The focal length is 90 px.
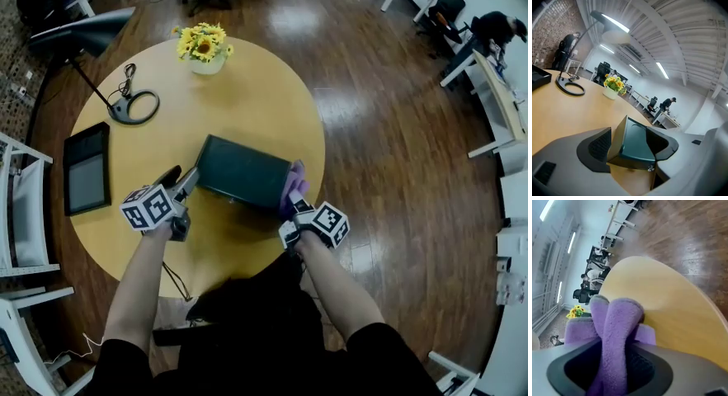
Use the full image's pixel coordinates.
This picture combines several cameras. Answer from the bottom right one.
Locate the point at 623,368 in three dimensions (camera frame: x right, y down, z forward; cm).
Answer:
(-0.4, 7.0, 8.0)

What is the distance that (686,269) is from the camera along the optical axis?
2.979 ft

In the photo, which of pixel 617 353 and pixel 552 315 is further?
pixel 552 315

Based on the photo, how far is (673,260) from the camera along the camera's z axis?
1.09 m

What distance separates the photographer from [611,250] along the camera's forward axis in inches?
161.63

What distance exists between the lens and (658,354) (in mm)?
69

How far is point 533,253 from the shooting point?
1.72m

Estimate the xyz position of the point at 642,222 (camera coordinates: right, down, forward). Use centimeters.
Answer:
(39.9, -191.0, 197.5)

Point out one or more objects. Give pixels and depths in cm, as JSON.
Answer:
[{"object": "cloth", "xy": [613, 334], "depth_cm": 8.4}]

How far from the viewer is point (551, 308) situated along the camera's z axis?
369.7cm

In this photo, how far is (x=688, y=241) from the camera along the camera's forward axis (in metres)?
0.90

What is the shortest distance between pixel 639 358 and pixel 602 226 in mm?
5339

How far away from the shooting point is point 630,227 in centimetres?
259.3

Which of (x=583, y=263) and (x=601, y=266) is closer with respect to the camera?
(x=601, y=266)

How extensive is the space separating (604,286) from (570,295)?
4920 millimetres

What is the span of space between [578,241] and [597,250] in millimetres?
1128

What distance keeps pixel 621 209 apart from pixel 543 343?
19.034ft

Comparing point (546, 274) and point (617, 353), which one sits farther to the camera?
point (546, 274)
